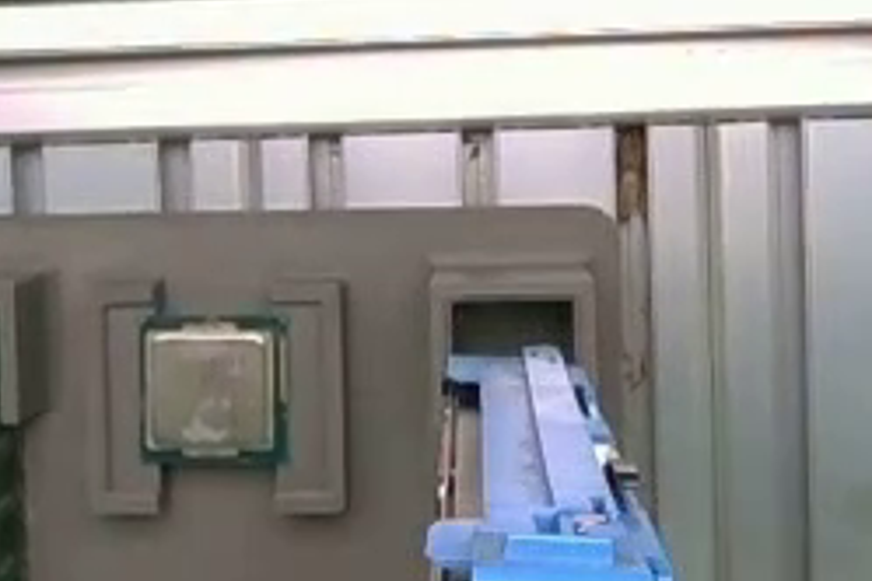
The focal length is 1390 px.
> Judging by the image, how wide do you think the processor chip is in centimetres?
3.4
